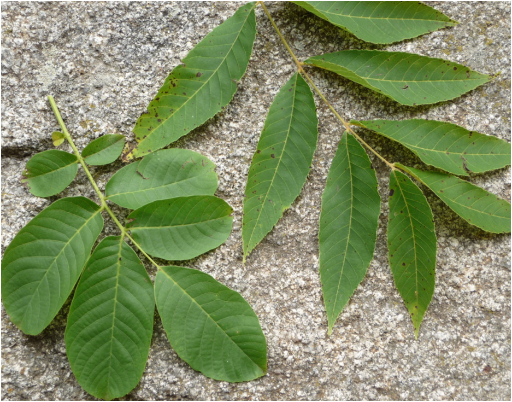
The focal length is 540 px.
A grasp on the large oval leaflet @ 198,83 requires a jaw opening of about 1.3 inches.
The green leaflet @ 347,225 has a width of 1.2 inches.
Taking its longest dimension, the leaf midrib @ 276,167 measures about 3.9 inches.
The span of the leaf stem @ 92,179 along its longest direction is 4.2 inches.
